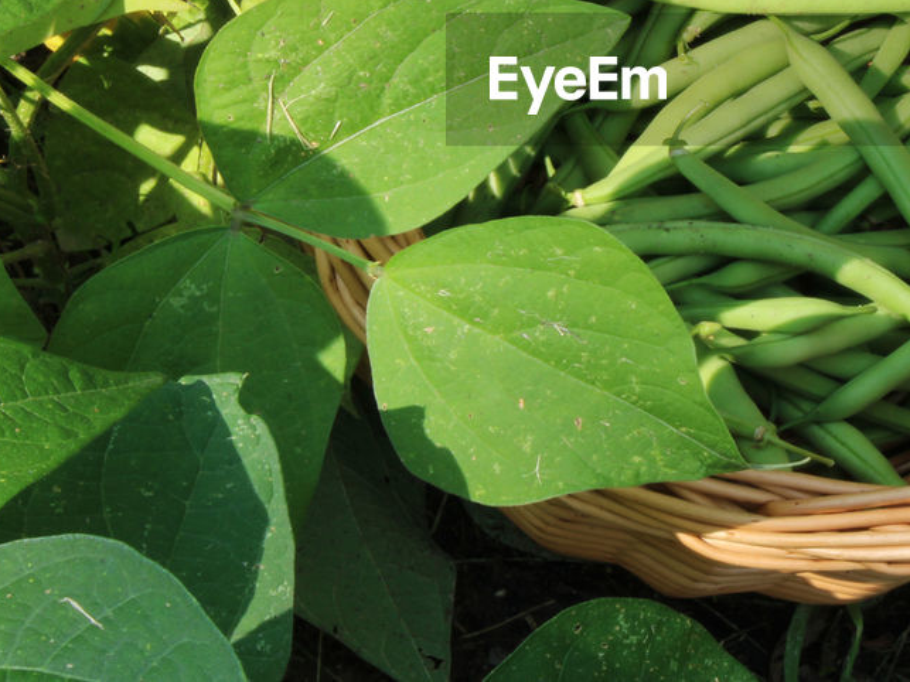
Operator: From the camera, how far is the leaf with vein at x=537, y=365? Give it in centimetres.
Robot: Approx. 55.3 centimetres.
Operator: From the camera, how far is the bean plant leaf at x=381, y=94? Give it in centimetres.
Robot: Approx. 57.9 centimetres.
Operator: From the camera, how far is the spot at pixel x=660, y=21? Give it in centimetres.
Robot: Approx. 69.1 centimetres.
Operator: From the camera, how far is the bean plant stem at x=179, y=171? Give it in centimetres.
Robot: Approx. 59.3 centimetres.
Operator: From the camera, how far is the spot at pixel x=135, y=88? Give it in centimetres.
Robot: Approx. 68.2 centimetres.
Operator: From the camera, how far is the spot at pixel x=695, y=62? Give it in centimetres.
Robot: Approx. 68.0 centimetres.
